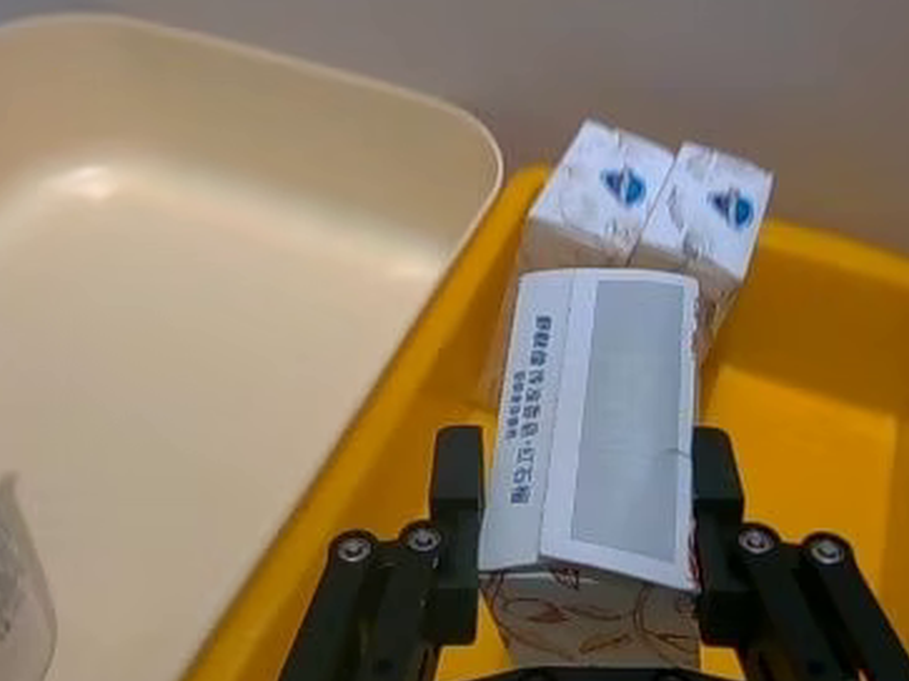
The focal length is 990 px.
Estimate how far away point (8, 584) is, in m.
0.27
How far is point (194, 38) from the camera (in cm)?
42.9
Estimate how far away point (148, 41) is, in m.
0.44
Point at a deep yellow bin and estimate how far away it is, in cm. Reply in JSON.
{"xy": [845, 381], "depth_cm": 39.0}
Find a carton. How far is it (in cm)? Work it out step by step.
Position in the image: (587, 579)
Edges: (494, 469), (689, 469)
Apparent size = 689 - 494 = 195 px
True size: about 3.1 cm
Distance from the camera = focal length * true size / apparent size = 990 * 3.1 / 195 = 15.7 cm
